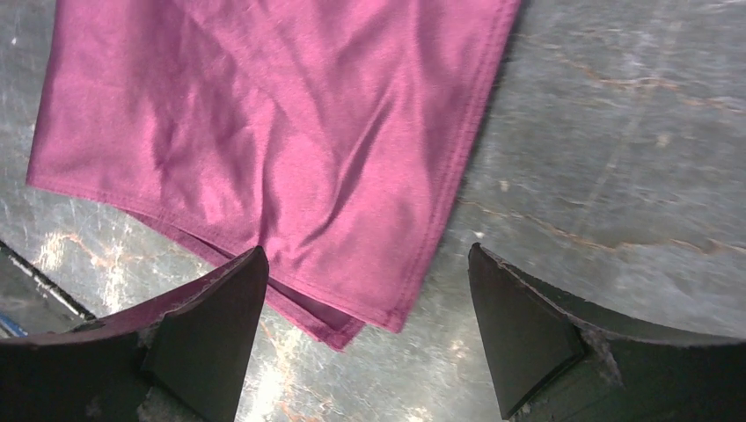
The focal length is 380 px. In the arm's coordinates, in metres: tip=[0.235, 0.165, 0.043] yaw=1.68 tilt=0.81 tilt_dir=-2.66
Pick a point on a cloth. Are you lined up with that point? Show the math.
Cloth: at (265, 122)
Where the gripper would land, going straight down: (395, 236)
Error right in the image ≈ -0.071 m
Error up in the image ≈ 0.056 m
Image right, in the arm's axes = (cos(yaw), sin(yaw)) = (cos(1.68), sin(1.68)) = (-0.109, 0.994)
Image up, in the arm's axes = (-sin(yaw), cos(yaw)) = (-0.994, -0.109)
Move = error right × image right + error up × image up = -0.071 × (-0.109, 0.994) + 0.056 × (-0.994, -0.109) = (-0.048, -0.077) m
Goal = tip + move = (0.235, 0.165) + (-0.048, -0.077) = (0.187, 0.088) m
Length of the move = √((-0.048)² + (-0.077)²) = 0.091 m
Lined up (within 0.02 m)? 0.091 ≥ 0.02, so no
